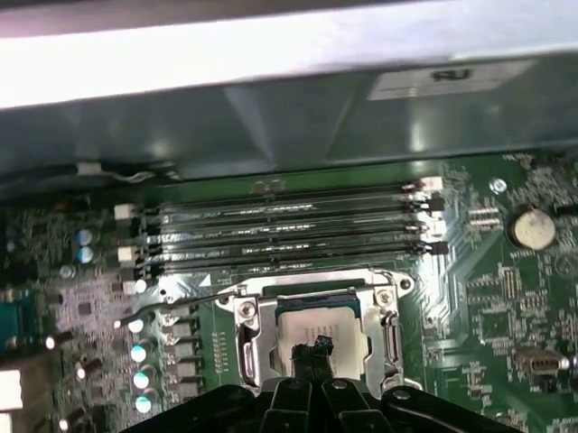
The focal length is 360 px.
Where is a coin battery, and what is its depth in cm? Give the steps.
Location: (530, 226)
Edges: (509, 229), (555, 229)
Size in the image = 555 − 509 = 46 px
Actual size ≈ 2.3 cm
Distance from the camera = focal length × actual size ÷ size in the image = 360 × 2.3 ÷ 46 = 18.0 cm
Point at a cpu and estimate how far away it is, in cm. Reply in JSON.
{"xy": [339, 327], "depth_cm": 17.9}
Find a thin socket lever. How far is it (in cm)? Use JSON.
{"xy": [181, 305], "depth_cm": 18.3}
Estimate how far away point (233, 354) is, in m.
0.19
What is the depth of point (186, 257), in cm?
18.7
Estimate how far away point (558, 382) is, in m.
0.18
